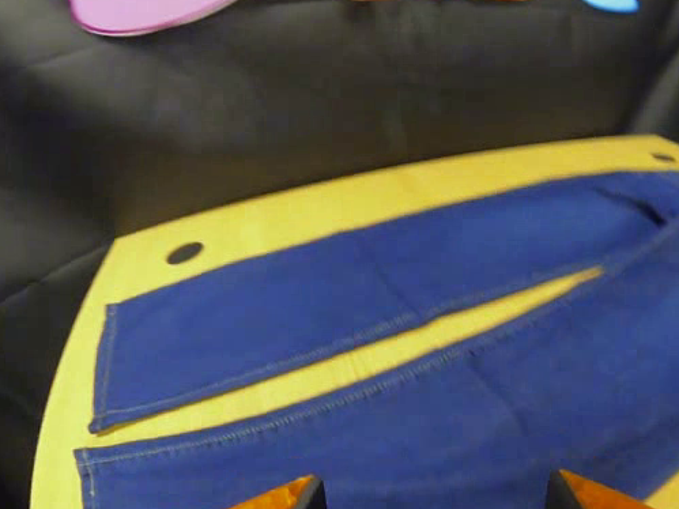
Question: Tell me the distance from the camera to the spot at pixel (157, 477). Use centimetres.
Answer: 23.4

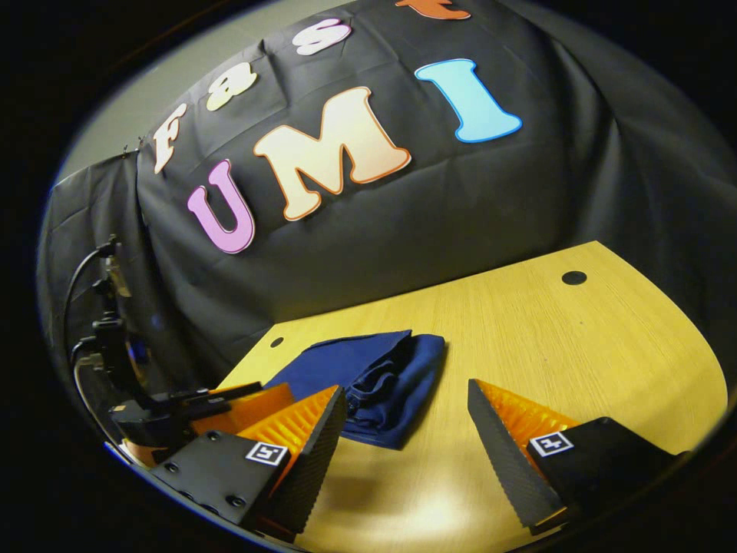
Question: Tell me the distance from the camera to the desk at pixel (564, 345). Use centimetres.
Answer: 26.5

